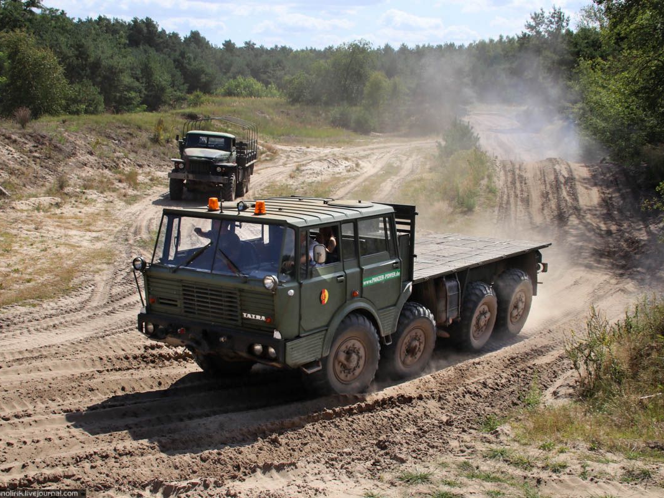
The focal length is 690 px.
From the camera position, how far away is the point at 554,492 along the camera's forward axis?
5.21 m

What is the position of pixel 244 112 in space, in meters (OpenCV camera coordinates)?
(-5.48, -8.49, 42.95)

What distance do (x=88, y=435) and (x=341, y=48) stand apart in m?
58.5

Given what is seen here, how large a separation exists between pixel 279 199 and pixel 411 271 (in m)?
1.84

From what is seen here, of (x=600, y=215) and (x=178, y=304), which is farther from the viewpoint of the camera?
(x=600, y=215)

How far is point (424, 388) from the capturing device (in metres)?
8.07

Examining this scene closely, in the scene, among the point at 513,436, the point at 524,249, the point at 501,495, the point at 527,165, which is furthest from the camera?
the point at 527,165

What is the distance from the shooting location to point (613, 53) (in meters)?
30.8

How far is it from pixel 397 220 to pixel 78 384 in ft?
13.8

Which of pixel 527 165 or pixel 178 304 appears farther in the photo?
pixel 527 165

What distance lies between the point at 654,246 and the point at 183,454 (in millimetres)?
13863

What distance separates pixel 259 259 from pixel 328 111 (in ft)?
154

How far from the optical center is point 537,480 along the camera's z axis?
5.40m

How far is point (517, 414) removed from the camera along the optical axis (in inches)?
284

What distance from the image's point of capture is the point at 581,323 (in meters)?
11.5

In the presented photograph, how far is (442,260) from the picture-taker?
31.1ft

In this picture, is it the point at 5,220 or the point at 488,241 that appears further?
the point at 5,220

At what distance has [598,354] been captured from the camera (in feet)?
25.9

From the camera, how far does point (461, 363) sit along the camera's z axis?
904 cm

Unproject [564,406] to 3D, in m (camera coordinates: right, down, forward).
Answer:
(2.45, 1.65, 7.27)

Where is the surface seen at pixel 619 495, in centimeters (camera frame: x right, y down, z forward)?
(211, 181, 508)

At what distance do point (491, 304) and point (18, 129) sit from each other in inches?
759

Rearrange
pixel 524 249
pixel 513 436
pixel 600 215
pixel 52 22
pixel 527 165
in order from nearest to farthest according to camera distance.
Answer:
pixel 513 436, pixel 524 249, pixel 600 215, pixel 527 165, pixel 52 22
